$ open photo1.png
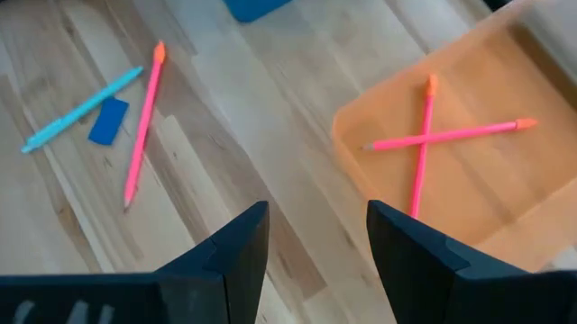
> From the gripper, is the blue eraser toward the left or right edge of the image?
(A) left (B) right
(A) left
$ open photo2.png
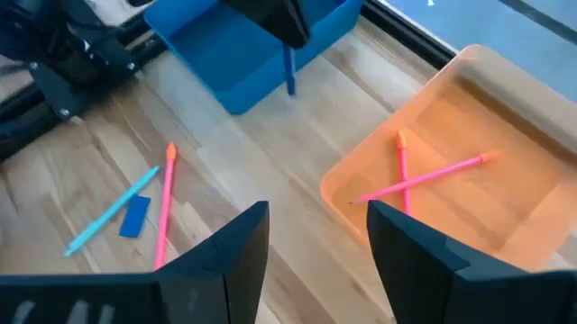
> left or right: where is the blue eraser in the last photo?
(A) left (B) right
(A) left
